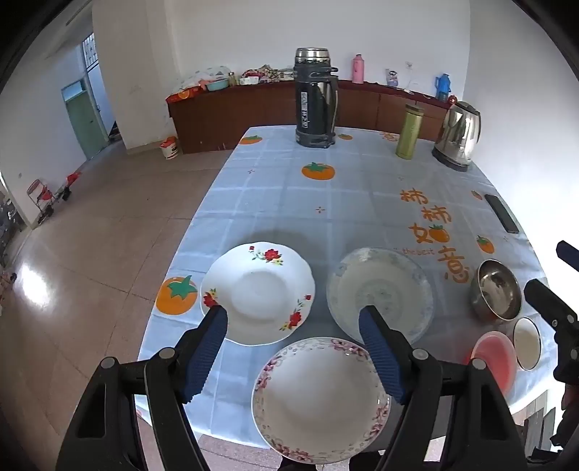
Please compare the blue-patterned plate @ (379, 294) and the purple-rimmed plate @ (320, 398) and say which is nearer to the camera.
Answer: the purple-rimmed plate
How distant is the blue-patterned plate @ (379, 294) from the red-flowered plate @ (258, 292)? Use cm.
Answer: 19.9 cm
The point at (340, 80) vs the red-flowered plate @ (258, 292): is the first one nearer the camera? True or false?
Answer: false
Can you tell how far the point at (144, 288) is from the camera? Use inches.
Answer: 51.6 in
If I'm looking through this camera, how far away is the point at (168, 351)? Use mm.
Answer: 73 mm
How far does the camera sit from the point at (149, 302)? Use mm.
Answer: 1242 mm
